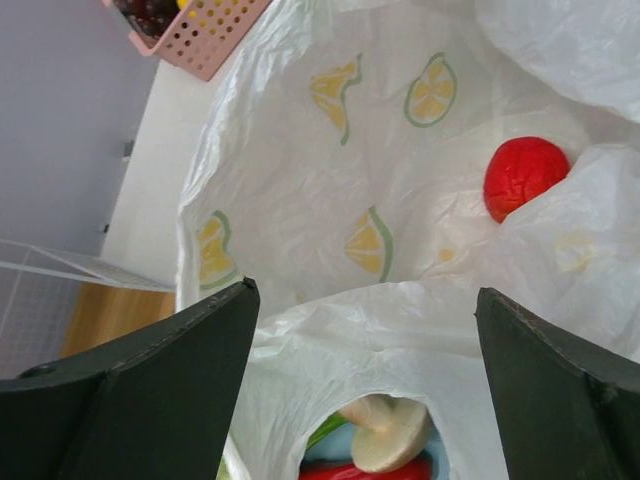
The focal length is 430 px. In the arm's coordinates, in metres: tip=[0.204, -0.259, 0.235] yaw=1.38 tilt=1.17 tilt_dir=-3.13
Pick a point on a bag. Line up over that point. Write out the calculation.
Bag: pixel (380, 90)
Going straight down, the gripper lands at: (459, 318)
Offset right in the image ~ -0.061 m
Offset up in the image ~ 0.178 m
Image right, in the arm's axes = (cos(yaw), sin(yaw)) = (cos(1.38), sin(1.38)) = (0.190, 0.982)
Image up, in the arm's axes = (-sin(yaw), cos(yaw)) = (-0.982, 0.190)
Move = offset right * image right + offset up * image up = -0.061 * (0.190, 0.982) + 0.178 * (-0.982, 0.190) = (-0.186, -0.026) m
Target = tip + move = (0.204, -0.259) + (-0.186, -0.026) = (0.018, -0.285) m
Distance to move = sqrt((-0.186)**2 + (-0.026)**2) = 0.188 m
Lined up before moving (within 0.02 m)? 0.188 >= 0.02, so no
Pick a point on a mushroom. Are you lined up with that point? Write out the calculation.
Mushroom: pixel (392, 420)
Going straight down, the gripper lands at: (459, 318)
Offset right in the image ~ -0.070 m
Offset up in the image ~ -0.068 m
Image right, in the arm's axes = (cos(yaw), sin(yaw)) = (cos(1.38), sin(1.38)) = (0.190, 0.982)
Image up, in the arm's axes = (-sin(yaw), cos(yaw)) = (-0.982, 0.190)
Move = offset right * image right + offset up * image up = -0.070 * (0.190, 0.982) + (-0.068) * (-0.982, 0.190) = (0.053, -0.082) m
Target = tip + move = (0.204, -0.259) + (0.053, -0.082) = (0.257, -0.341) m
Distance to move = sqrt(0.053**2 + (-0.082)**2) = 0.098 m
Lined up (within 0.02 m)? 0.098 >= 0.02, so no
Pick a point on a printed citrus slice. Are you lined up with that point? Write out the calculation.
Printed citrus slice: pixel (430, 97)
Going straight down, the gripper lands at: (459, 318)
Offset right in the image ~ -0.042 m
Offset up in the image ~ 0.203 m
Image right, in the arm's axes = (cos(yaw), sin(yaw)) = (cos(1.38), sin(1.38)) = (0.190, 0.982)
Image up, in the arm's axes = (-sin(yaw), cos(yaw)) = (-0.982, 0.190)
Move = offset right * image right + offset up * image up = -0.042 * (0.190, 0.982) + 0.203 * (-0.982, 0.190) = (-0.207, -0.003) m
Target = tip + move = (0.204, -0.259) + (-0.207, -0.003) = (-0.003, -0.262) m
Distance to move = sqrt((-0.207)**2 + (-0.003)**2) = 0.207 m
Lined up (within 0.02 m)? 0.207 >= 0.02, so no
